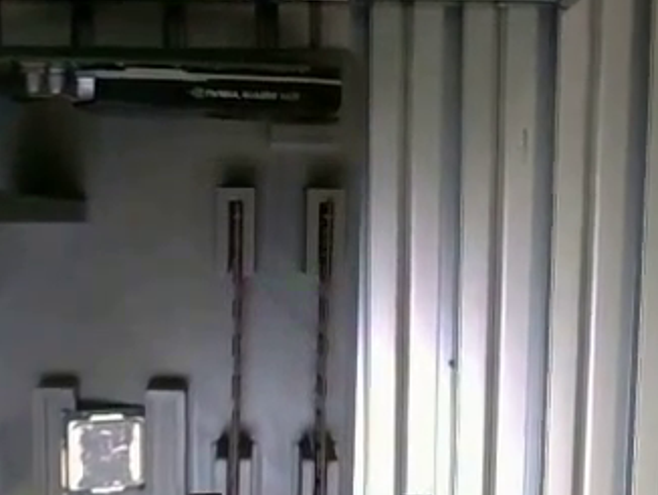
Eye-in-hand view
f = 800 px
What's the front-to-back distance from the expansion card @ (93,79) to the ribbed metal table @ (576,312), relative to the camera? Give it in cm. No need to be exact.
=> 10
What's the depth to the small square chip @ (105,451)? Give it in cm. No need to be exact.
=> 33
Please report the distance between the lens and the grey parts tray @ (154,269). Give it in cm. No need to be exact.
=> 34
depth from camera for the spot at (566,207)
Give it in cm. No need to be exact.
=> 36
